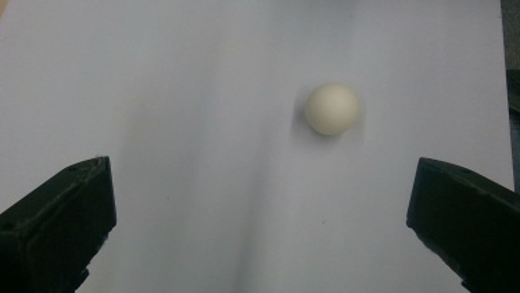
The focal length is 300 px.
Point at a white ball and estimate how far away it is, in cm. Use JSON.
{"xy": [333, 107], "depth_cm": 21.4}
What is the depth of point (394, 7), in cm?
27.0
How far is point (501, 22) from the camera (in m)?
0.25
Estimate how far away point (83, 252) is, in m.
0.07
